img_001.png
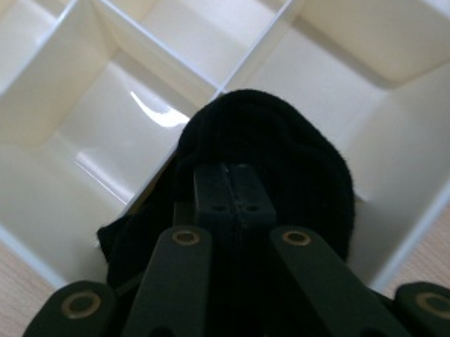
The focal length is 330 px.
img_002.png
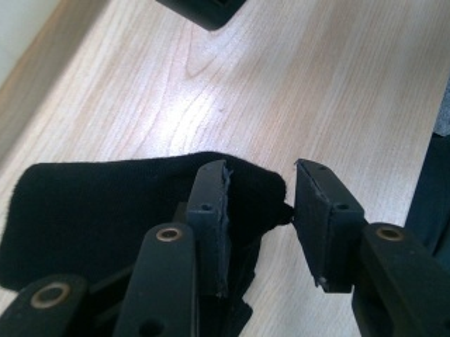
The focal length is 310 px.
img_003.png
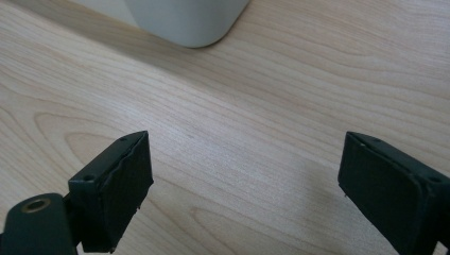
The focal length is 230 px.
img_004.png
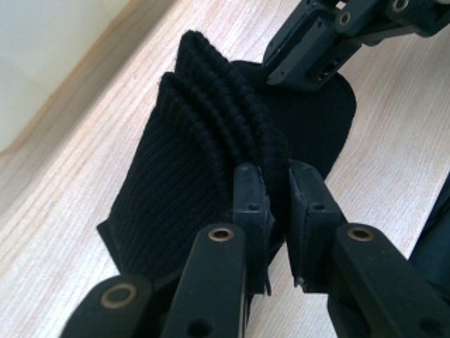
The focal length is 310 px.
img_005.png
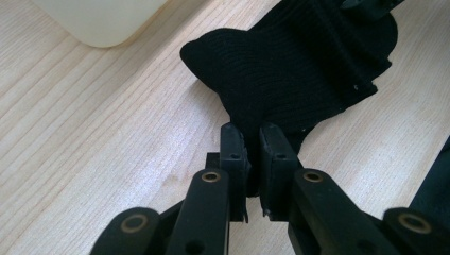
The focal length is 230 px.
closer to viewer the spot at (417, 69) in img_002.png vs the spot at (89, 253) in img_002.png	The spot at (89, 253) in img_002.png
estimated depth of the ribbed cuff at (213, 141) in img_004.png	92 mm
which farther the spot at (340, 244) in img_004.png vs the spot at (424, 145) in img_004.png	The spot at (424, 145) in img_004.png
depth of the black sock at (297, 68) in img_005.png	138 mm
